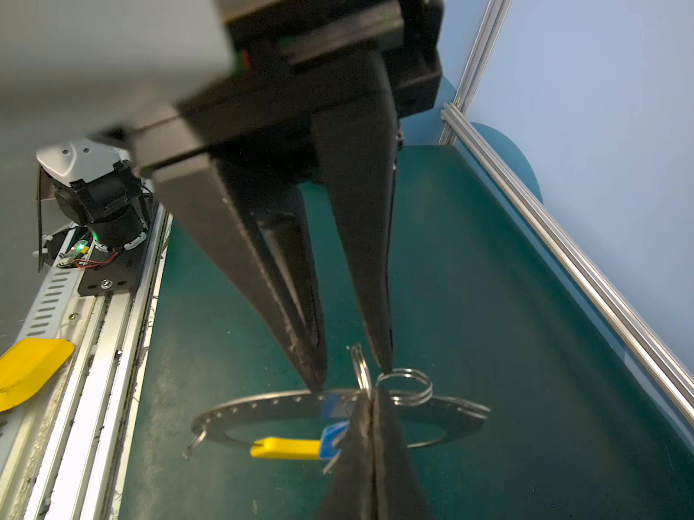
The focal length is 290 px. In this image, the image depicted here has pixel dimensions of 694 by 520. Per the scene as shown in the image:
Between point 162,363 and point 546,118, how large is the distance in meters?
0.782

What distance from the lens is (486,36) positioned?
0.649m

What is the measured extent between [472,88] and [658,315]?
0.619 metres

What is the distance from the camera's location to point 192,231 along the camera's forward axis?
0.314ft

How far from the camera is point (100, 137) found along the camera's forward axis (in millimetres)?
86

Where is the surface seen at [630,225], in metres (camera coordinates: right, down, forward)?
(0.473, -0.053, 0.448)

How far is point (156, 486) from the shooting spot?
1.113 ft

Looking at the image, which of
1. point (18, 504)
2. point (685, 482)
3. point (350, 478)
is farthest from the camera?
point (685, 482)

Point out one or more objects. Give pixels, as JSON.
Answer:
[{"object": "blue tag", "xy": [332, 439]}, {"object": "coiled split ring", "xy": [404, 384]}]

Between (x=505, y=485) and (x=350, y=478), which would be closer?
(x=350, y=478)

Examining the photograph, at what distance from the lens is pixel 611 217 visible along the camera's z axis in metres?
0.473

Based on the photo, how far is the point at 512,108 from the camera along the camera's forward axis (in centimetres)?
63.2

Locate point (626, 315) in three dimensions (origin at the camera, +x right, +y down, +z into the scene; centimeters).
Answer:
(43.1, 8.0, 42.4)

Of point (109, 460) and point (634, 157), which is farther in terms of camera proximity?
point (634, 157)

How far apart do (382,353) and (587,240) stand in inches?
24.00

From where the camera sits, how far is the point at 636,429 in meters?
0.417

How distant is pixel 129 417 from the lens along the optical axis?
372mm

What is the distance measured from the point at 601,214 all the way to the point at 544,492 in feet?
1.393
